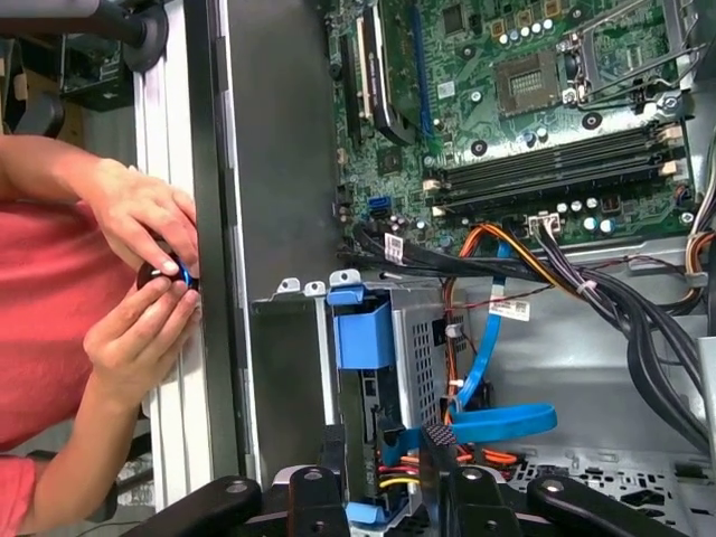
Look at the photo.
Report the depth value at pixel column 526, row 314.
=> Estimated at 27.4 centimetres.
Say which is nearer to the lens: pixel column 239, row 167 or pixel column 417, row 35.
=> Pixel column 239, row 167 is nearer the lens.
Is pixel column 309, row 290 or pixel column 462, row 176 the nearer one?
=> Pixel column 309, row 290, it seems.
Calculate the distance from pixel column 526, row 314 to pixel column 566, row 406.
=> 9.3 centimetres
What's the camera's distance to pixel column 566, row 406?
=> 31.6 centimetres, roughly.
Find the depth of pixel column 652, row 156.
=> Pixel column 652, row 156 sits about 27.1 centimetres away.
